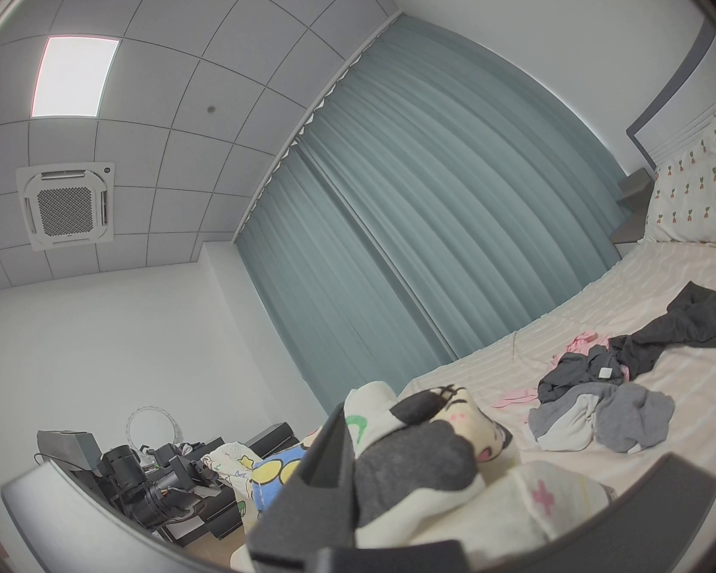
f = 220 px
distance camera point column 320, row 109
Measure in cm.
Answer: 183.2cm.
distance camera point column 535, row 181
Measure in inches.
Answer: 42.6in.
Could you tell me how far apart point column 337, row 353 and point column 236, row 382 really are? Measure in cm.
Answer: 126.2cm.
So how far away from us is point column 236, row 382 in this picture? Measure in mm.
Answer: 2212mm.
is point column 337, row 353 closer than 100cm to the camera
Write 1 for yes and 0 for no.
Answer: 0
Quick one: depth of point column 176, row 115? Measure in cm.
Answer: 114.8cm.
